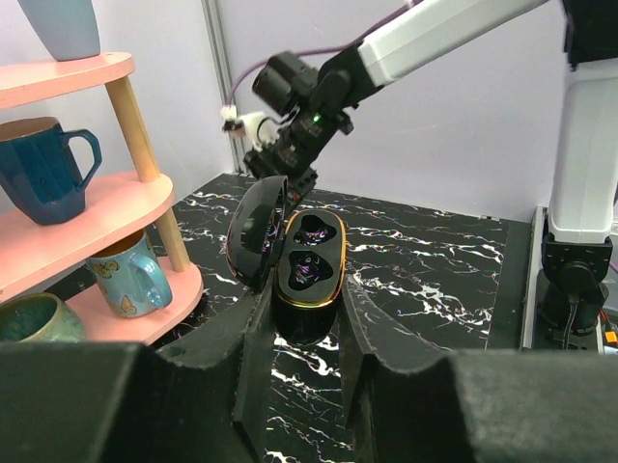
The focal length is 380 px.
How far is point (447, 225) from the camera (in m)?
0.728
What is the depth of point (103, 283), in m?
0.503
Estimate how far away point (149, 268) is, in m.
0.482
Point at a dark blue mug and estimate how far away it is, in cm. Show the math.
Pixel: (42, 180)
Edges: (51, 117), (51, 224)
Size in the image = 224 - 117 = 107 px
Real size ≈ 12.5 cm
Distance = focal length × real size / size in the image = 380 × 12.5 / 107 = 44.4 cm
